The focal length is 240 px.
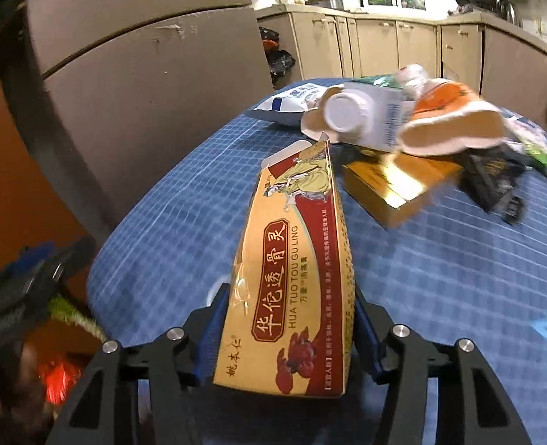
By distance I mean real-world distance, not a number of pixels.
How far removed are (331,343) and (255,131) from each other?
0.283 m

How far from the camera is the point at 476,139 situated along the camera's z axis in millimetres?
113

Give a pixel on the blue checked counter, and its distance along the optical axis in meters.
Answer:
(459, 276), 0.107 meters

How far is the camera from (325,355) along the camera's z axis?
73 millimetres

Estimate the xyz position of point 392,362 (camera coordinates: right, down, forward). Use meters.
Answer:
(0.038, 0.046, 0.060)

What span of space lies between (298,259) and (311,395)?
5.8 cm

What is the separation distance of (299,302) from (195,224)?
5.37 inches

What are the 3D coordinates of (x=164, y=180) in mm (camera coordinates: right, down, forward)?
(-140, -53, 274)

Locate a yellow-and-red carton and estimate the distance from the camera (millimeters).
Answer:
[294, 284], 96 millimeters

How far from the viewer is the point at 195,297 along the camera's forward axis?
147mm

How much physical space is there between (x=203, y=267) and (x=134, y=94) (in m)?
0.368

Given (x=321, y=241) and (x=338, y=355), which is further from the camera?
(x=321, y=241)

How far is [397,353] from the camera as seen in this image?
0.205 ft

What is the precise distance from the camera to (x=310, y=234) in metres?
0.109

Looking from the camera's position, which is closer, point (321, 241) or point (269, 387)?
point (269, 387)

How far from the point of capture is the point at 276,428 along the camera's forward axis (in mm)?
82

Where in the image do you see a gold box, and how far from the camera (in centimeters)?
(398, 188), 13.8 centimeters

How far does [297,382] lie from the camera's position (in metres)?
0.069

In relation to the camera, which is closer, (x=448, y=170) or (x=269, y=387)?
(x=269, y=387)

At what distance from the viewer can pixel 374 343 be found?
6.8cm
